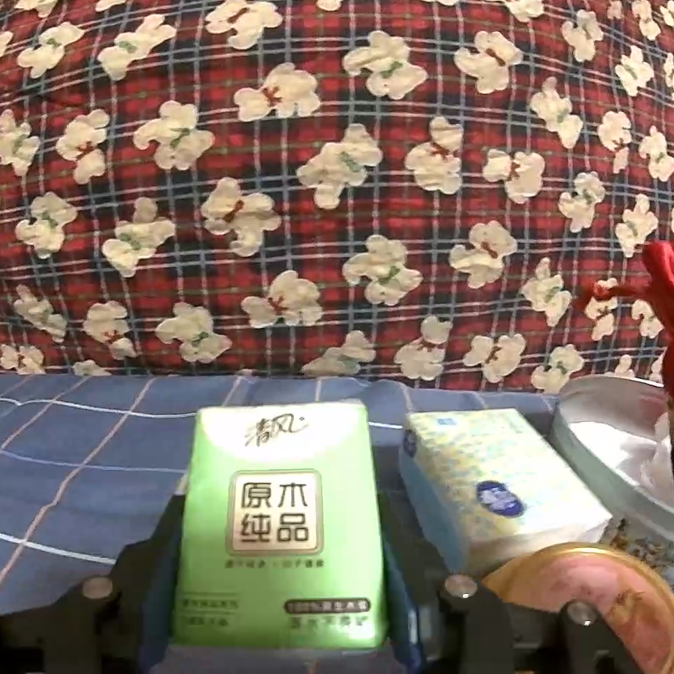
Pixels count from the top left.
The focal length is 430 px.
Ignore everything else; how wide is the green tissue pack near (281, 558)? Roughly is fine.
47 mm or so.
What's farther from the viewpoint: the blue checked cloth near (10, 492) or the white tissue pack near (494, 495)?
The blue checked cloth is the farther one.
